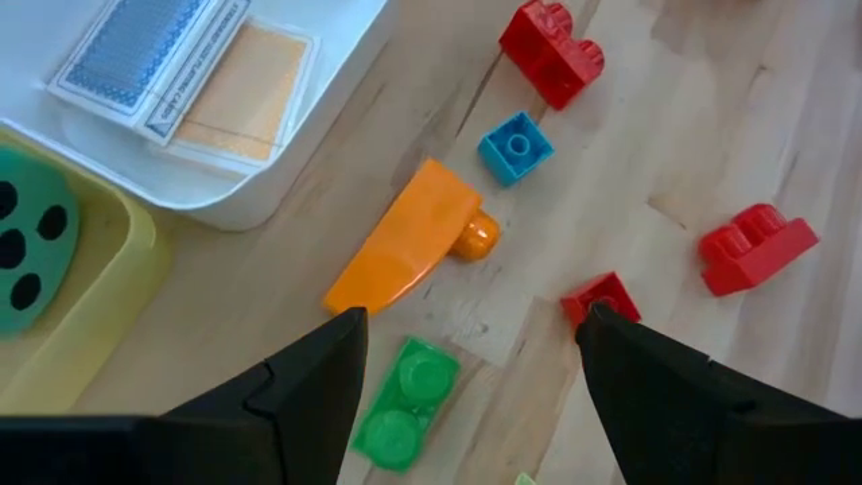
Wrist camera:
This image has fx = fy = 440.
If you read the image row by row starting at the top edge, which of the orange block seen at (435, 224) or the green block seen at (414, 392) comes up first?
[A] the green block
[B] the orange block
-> [B]
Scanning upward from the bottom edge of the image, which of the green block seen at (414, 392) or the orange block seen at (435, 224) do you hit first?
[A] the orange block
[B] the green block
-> [B]
